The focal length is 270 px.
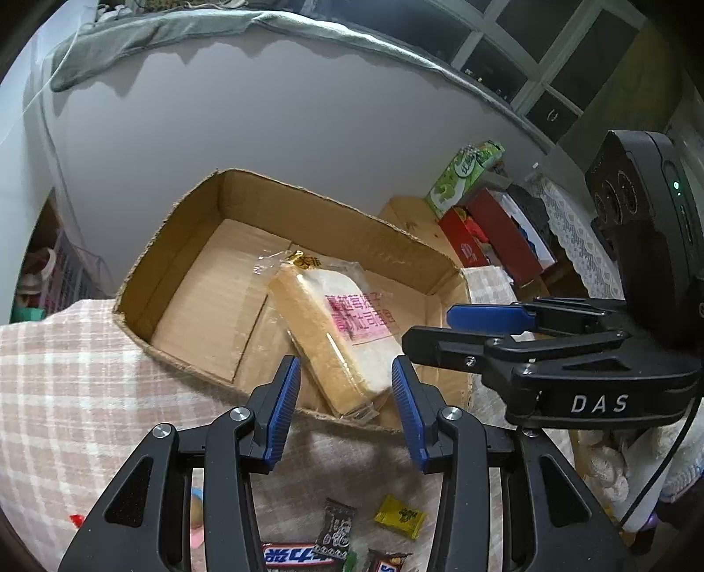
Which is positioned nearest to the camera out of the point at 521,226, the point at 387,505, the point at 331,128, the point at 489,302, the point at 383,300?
the point at 387,505

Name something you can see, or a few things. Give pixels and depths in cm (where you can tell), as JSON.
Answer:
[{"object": "packaged toast bread slice", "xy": [339, 334], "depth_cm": 15.8}, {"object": "open cardboard box", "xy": [175, 246], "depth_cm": 18.5}, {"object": "checked tablecloth", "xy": [66, 396]}]

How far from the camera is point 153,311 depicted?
0.559 feet

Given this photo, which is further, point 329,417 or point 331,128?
point 331,128

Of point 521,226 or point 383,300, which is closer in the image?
point 383,300

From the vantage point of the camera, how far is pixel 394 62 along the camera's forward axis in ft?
1.334

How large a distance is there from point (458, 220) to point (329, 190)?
39.4 centimetres

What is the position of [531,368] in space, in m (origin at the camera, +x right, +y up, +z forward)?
(0.055, -0.023, 0.065)

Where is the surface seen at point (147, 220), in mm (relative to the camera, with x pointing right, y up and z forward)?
(-510, 185, 538)

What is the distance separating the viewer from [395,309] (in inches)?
10.52

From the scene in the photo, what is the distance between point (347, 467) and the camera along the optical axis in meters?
0.183

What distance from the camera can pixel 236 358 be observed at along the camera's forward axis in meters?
0.192

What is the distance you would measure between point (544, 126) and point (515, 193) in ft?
4.345

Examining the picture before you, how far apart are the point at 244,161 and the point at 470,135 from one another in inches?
24.91

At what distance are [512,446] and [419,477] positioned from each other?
0.583 feet

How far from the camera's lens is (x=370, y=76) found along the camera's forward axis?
0.430 metres

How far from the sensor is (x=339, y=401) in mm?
150

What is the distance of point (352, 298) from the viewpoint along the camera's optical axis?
0.196m
